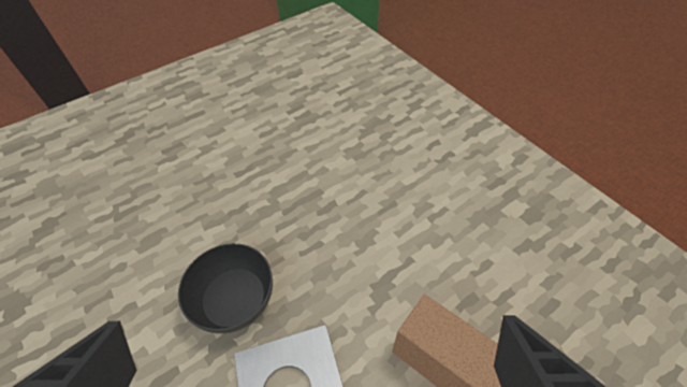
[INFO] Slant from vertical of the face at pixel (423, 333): 90°
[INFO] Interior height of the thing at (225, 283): 3 centimetres
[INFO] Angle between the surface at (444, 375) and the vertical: 0°
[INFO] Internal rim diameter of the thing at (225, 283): 8 centimetres
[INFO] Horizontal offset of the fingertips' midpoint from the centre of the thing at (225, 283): 16 centimetres
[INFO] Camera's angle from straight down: 37°
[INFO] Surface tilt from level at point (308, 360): 0°
